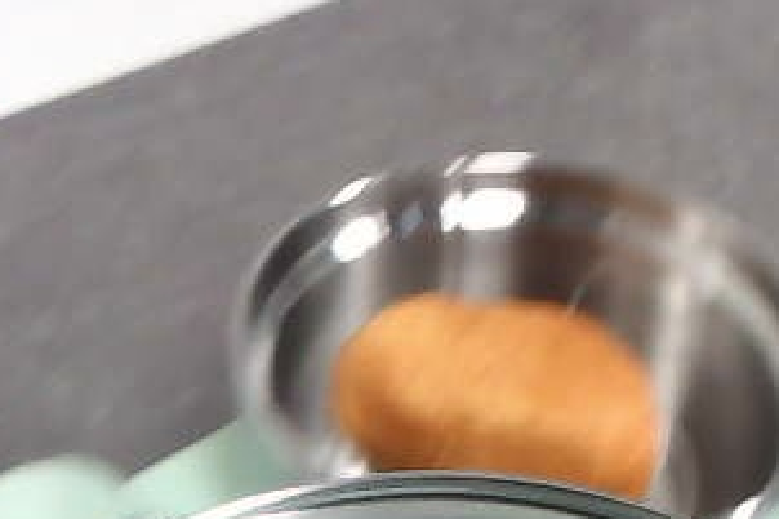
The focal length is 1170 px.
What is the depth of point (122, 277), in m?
0.543
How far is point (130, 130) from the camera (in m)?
0.629
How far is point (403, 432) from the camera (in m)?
0.306
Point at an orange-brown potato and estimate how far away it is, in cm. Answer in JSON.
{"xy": [522, 388], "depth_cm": 30.3}
